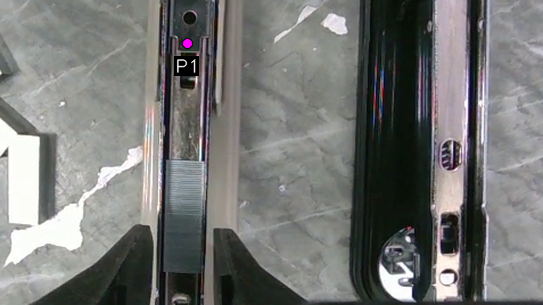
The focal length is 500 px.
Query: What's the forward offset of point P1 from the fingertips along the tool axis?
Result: Approximately 1.8 in.
